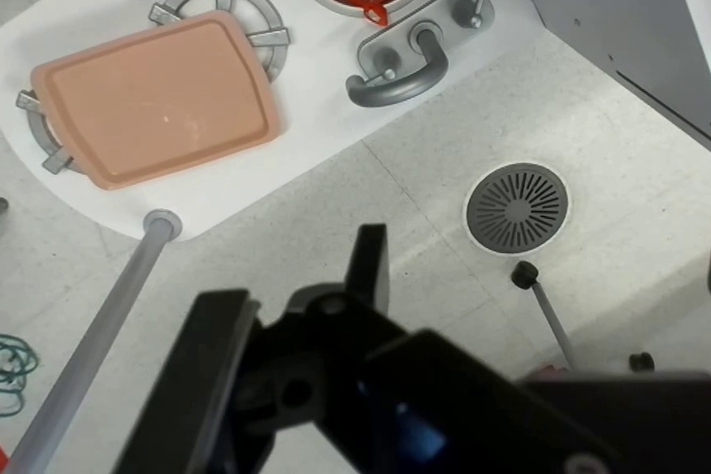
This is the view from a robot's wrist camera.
The pink tray — real length?
(a) 11cm
(b) 6cm
(c) 23cm
(d) 3cm
Answer:
c
So how far away from us is the faucet in this picture?
(a) 5cm
(b) 11cm
(c) 24cm
(d) 52cm
Answer:
d
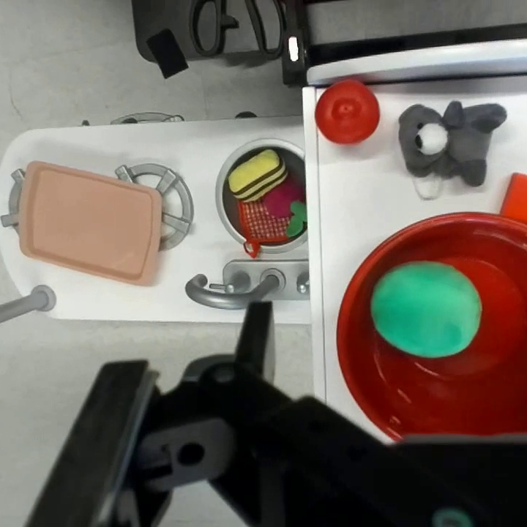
So how far away from us is the grey plush toy in this picture?
(a) 132cm
(b) 34cm
(c) 67cm
(d) 17cm
Answer:
b
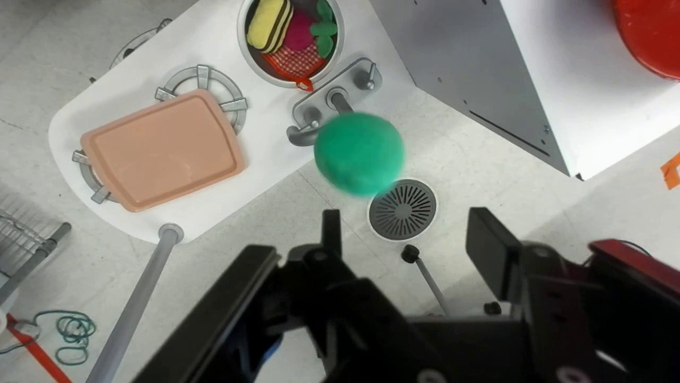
So how far away from us is the tap in this picture?
(a) 116cm
(b) 60cm
Answer:
b
